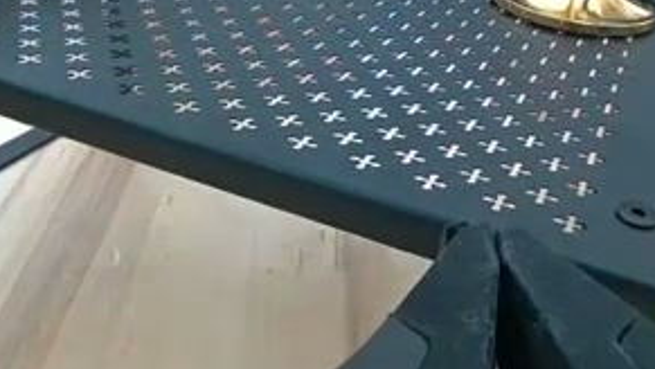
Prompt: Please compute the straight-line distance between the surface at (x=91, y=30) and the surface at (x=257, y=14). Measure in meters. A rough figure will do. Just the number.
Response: 0.05

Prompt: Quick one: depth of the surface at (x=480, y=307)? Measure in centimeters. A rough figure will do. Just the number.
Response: 8

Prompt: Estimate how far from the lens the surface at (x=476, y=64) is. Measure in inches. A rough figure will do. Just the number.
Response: 8

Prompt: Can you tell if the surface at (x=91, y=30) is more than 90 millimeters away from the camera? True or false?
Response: True.

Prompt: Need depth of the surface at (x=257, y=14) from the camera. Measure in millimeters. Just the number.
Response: 229

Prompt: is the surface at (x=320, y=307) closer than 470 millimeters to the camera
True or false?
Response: True.

